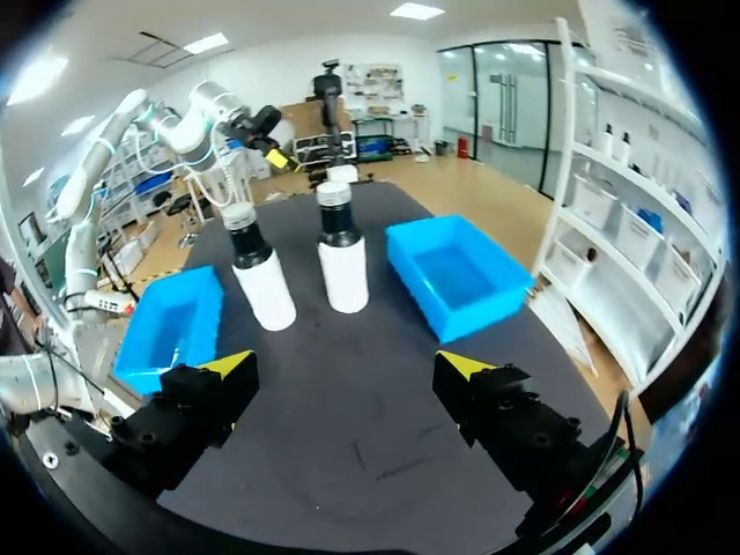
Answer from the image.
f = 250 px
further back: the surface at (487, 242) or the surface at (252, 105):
The surface at (252, 105)
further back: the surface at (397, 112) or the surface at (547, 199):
The surface at (397, 112)
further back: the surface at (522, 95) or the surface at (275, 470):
The surface at (522, 95)
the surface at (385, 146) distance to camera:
3.86 m
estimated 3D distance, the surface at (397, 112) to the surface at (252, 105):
2.63 m
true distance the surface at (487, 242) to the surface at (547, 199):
3.28 m
